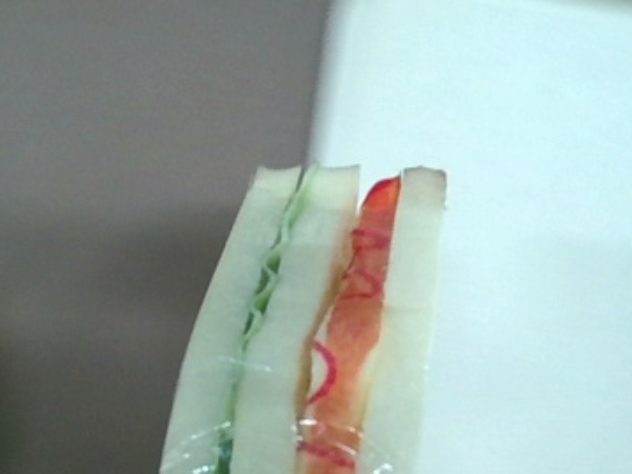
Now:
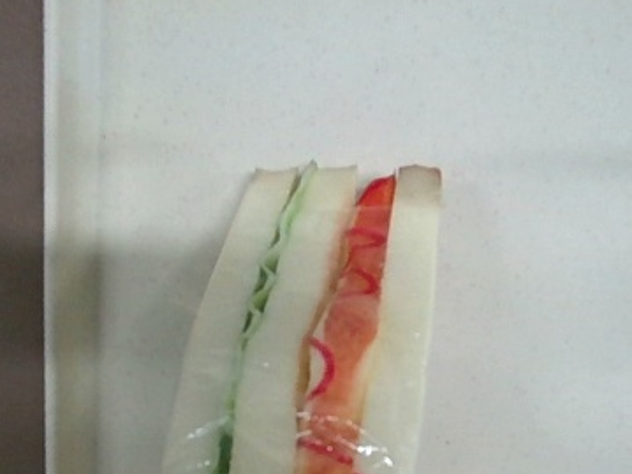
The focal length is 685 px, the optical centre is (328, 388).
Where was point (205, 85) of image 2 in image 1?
hidden
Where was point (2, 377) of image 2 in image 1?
hidden
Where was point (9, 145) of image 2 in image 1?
hidden
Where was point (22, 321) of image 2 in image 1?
hidden
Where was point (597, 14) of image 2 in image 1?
out of view
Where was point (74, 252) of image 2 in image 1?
hidden
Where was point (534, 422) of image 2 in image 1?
[582, 418]
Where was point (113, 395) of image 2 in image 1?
hidden
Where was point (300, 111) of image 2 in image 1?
[461, 228]
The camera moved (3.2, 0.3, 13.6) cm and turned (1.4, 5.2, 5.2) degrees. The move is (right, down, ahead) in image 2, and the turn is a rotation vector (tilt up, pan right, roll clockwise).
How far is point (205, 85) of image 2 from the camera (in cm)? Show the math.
In image 1: hidden, so can't triangulate
Estimated depth ≈ 17.2 cm
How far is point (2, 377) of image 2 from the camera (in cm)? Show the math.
In image 1: hidden, so can't triangulate
Estimated depth ≈ 19.5 cm
